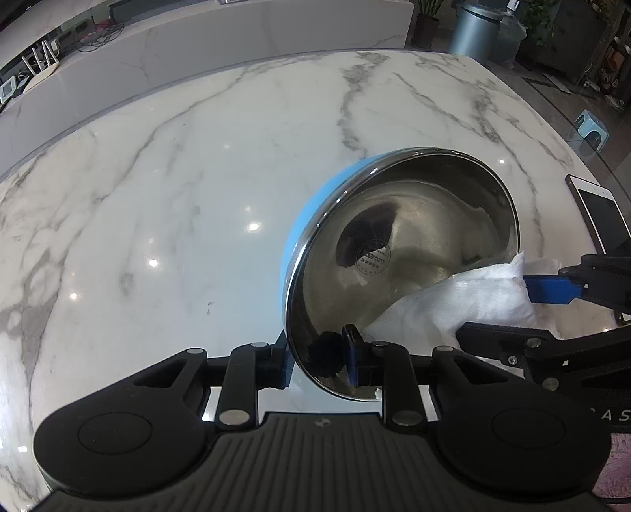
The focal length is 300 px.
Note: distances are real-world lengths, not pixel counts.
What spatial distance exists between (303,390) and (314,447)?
0.123 metres

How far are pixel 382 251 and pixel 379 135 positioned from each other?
0.597ft

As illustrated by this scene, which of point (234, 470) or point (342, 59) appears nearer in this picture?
point (234, 470)

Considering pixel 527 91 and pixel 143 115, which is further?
pixel 527 91

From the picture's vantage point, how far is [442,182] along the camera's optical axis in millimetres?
126

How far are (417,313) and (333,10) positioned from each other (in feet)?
4.661

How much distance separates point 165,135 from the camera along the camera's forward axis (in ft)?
0.861

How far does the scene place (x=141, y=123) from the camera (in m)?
0.274

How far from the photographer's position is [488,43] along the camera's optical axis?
3.670 feet

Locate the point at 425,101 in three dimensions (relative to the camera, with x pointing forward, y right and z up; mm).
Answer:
(321, 134, 208)

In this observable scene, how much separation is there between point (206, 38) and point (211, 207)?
116.7 cm

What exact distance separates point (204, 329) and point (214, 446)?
0.140 metres

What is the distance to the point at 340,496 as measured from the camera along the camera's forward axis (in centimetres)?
3.9

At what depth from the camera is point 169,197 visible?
0.225 metres

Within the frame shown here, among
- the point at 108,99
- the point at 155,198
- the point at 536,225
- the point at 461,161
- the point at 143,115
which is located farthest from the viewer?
the point at 108,99

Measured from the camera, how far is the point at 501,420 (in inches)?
2.03

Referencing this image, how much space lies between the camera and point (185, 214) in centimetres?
21.9

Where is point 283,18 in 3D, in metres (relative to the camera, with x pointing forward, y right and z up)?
(0.936, -0.162, 1.051)

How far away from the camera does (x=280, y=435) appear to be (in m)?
0.055

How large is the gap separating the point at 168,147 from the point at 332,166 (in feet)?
0.553

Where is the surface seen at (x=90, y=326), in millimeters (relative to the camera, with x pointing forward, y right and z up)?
(170, -176, -49)

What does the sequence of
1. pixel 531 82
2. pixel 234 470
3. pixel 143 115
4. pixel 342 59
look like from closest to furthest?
pixel 234 470
pixel 143 115
pixel 342 59
pixel 531 82

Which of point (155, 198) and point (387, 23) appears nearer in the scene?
point (155, 198)
